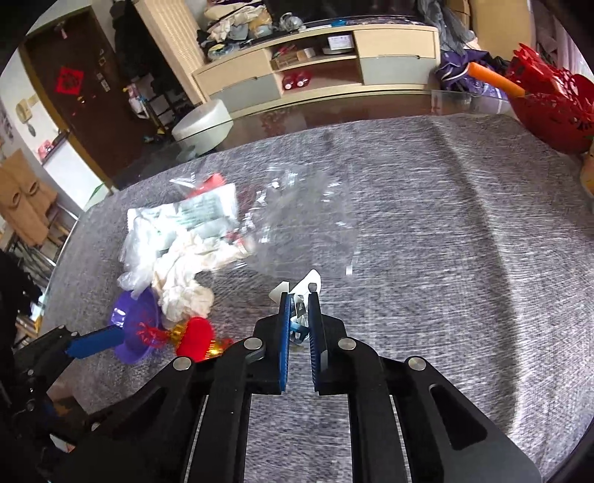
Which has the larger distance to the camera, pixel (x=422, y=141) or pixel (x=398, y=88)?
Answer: pixel (x=398, y=88)
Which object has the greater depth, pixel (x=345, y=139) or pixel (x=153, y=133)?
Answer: pixel (x=153, y=133)
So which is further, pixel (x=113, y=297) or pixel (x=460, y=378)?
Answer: pixel (x=113, y=297)
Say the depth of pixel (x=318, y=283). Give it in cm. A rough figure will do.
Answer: 14
